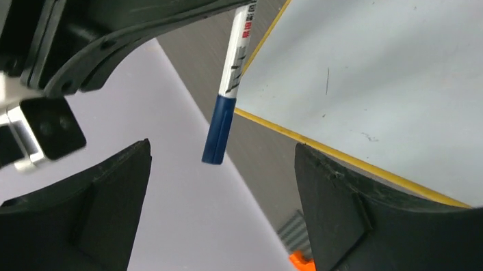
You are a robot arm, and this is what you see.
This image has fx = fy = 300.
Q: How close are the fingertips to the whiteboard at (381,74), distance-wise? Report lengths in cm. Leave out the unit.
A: 20.9
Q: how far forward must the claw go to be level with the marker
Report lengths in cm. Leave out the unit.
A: 0.6
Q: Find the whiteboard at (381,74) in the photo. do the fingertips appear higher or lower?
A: lower
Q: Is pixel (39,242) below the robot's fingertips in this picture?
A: yes
